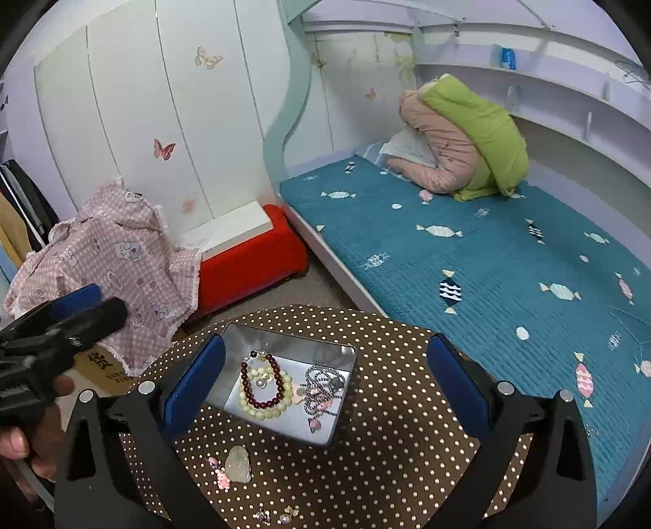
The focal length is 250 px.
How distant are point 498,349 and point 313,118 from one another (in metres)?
1.379

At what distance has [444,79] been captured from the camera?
0.824 m

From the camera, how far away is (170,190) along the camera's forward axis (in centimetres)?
111.5

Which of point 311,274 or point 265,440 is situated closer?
point 265,440

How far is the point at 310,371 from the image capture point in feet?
0.881

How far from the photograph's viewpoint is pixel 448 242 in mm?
805

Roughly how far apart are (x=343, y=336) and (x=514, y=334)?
20.52 inches

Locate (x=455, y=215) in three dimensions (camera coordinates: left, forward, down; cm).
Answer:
(-52.9, 90.8, -19.9)

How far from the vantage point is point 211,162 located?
1.151 meters

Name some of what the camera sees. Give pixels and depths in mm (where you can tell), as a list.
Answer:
- silver chain necklace (322,387)
- shiny metal tin (244,331): 259 mm
- dark red bead bracelet (261,401)
- red stool (248,261): 1182 mm
- pale jade pendant (239,464): 187 mm
- pink checked cloth (114,261): 698 mm

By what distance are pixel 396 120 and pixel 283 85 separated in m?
0.809

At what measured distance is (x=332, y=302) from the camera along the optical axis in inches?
49.03

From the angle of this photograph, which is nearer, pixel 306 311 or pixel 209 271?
pixel 306 311

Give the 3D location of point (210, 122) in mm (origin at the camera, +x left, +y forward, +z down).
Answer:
(578, 1028, -720)

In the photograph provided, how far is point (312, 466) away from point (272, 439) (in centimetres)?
5.2

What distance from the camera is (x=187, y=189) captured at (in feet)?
3.818

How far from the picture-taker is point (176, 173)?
108.7 cm

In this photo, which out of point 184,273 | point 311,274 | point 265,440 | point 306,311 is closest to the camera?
point 265,440
